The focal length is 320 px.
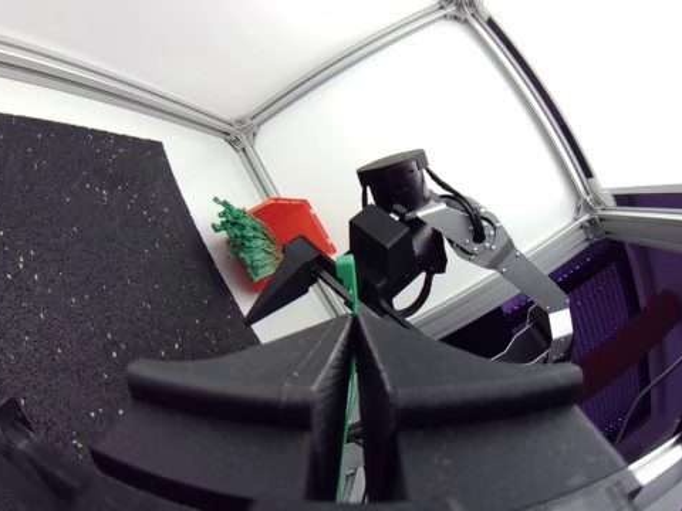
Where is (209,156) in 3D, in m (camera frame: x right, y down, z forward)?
(-0.306, -0.223, 0.678)

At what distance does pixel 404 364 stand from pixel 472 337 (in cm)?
247.3

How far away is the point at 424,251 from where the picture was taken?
302mm

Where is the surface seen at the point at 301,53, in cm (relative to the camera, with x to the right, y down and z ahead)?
(-10.0, -49.2, 67.2)

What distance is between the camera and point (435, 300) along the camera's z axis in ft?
2.724

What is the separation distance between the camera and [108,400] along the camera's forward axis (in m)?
0.219

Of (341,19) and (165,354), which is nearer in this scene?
(165,354)

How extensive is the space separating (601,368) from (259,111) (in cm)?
278.0

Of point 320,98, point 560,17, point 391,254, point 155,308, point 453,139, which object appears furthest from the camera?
point 320,98

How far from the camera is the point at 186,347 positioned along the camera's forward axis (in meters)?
0.355

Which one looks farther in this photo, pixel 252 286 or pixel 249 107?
pixel 249 107

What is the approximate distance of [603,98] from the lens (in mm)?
442

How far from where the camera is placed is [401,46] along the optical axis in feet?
2.415

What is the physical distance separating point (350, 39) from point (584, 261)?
2.770 m

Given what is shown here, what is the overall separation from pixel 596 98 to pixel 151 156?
876 millimetres

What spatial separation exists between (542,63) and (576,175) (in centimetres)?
31.0

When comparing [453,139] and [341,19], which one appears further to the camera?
[453,139]

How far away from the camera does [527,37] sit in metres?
0.542

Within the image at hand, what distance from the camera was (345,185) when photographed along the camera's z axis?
0.832 meters

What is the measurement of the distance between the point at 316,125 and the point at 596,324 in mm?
2911

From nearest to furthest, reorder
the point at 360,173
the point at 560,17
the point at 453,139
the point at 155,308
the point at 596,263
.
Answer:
the point at 360,173
the point at 155,308
the point at 560,17
the point at 453,139
the point at 596,263

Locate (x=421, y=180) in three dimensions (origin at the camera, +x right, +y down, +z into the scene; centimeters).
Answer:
(7.6, -7.0, 29.4)

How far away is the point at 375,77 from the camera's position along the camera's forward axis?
0.766 metres
